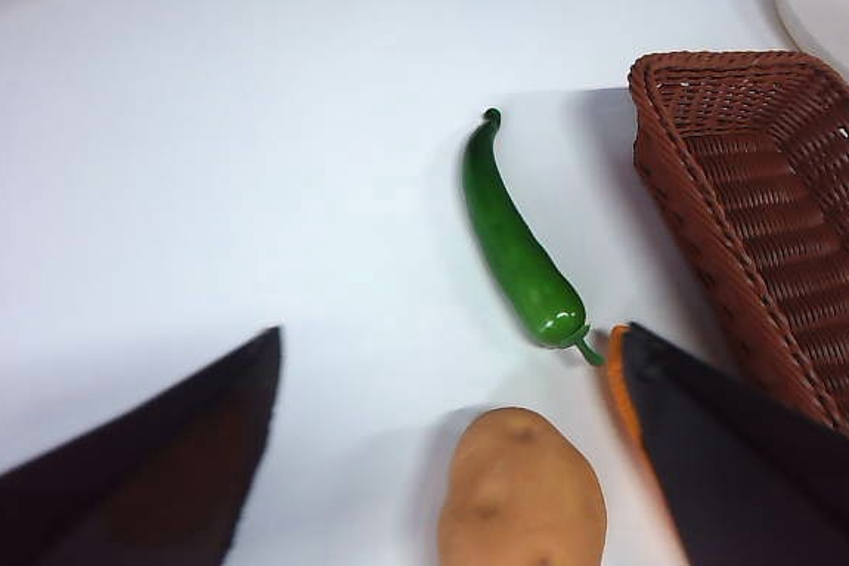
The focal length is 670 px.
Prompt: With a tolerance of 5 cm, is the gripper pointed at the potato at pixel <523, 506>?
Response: No.

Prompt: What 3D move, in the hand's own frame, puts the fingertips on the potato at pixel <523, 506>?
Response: 2.5 cm to the right, 11.4 cm down, 7.7 cm forward.

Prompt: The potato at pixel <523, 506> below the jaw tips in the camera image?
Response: Yes.

